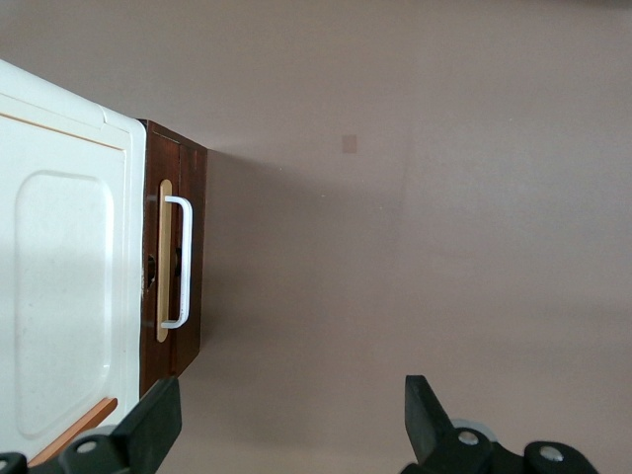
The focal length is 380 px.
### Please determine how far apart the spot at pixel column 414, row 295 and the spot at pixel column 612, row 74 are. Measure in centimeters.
45.5 cm.

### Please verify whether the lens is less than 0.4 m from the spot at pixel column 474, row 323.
No.

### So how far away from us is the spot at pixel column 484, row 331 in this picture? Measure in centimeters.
63.4 cm.

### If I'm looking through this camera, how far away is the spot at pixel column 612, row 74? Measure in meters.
0.585 m.

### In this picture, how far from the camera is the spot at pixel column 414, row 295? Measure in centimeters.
63.1 cm.

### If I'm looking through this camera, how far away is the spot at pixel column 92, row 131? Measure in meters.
0.332 m.

